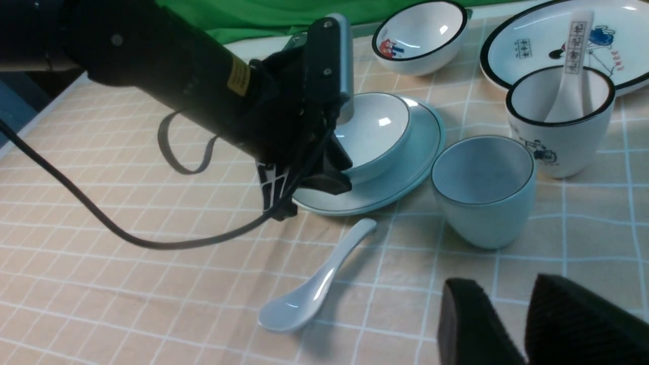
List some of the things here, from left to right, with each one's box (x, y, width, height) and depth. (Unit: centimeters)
white spoon: [258, 218, 119, 115]; 38.8 cm
white plate: [293, 96, 152, 120]; 46.8 cm
white bowl: [335, 93, 76, 92]; 47.1 cm
white bowl: [372, 1, 96, 75]; 58.4 cm
white cup: [431, 135, 105, 114]; 37.3 cm
white plate: [480, 0, 169, 96]; 53.8 cm
white cup: [506, 65, 109, 113]; 36.0 cm
white spoon: [545, 10, 49, 113]; 39.2 cm

